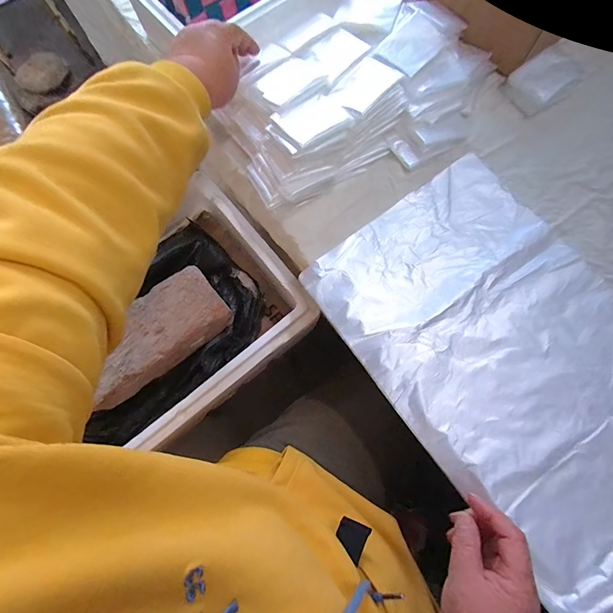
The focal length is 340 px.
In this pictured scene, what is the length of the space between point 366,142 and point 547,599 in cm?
54.0

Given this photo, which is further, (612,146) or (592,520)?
(612,146)

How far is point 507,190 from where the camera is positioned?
0.451 metres

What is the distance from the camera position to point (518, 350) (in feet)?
1.303

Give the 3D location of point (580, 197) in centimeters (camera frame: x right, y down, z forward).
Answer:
(35.7, -14.3, 44.2)

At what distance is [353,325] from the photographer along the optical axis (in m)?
0.411

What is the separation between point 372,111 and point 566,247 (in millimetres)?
297

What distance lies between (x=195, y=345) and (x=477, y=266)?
400mm

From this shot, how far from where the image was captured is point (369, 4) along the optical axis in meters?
0.476

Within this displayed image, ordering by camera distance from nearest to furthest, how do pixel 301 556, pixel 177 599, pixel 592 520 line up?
pixel 177 599, pixel 301 556, pixel 592 520

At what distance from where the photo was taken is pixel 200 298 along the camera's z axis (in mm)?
502

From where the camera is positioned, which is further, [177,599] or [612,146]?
[612,146]

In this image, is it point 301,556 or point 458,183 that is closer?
point 301,556

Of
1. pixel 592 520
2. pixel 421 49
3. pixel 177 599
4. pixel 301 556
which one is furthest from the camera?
pixel 421 49

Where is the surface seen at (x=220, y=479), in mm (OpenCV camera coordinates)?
(-58, 118, 230)

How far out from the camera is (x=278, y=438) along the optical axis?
1.518ft

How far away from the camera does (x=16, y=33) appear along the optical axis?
136.1 centimetres

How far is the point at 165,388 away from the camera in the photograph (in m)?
0.510

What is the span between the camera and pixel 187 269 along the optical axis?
0.527 meters

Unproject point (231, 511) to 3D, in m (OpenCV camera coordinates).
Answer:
(-0.047, 0.128, 0.211)

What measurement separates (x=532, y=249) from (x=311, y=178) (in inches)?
11.50

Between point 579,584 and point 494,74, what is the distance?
24.97 inches

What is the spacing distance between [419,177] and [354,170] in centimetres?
8.8
